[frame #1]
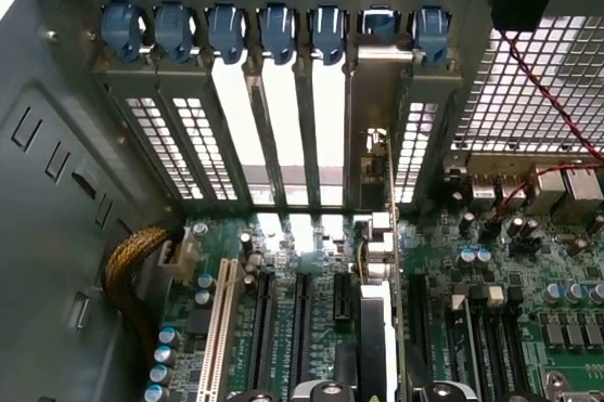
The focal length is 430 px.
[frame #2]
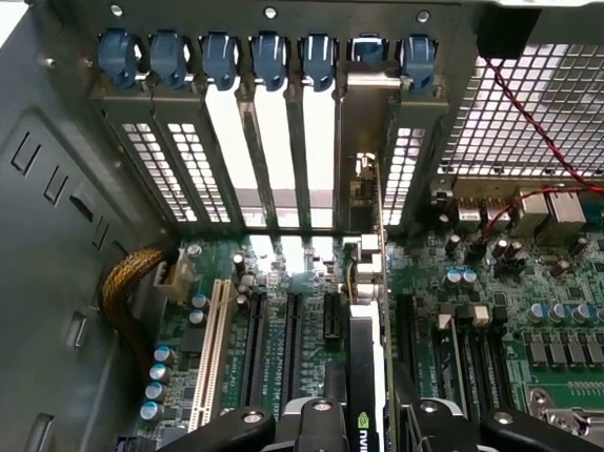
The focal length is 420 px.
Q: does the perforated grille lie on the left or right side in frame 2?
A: Left
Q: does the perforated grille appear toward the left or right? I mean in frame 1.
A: Left
